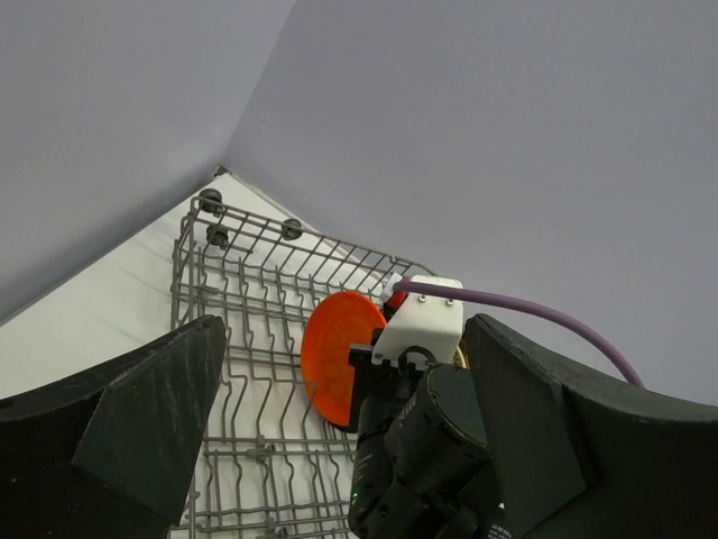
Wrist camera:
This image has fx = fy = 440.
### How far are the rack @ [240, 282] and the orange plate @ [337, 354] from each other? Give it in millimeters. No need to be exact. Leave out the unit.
181

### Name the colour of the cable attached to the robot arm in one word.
Purple

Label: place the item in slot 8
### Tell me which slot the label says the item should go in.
Slot 8

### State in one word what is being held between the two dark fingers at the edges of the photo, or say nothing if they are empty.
Nothing

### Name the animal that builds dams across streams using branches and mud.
Beavers build dams across streams using branches and mud.

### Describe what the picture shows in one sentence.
A wire dish rack holding an orange plate sits on a white surface against pale walls, with a black robot arm beside it and dark gripper fingers in the foreground.

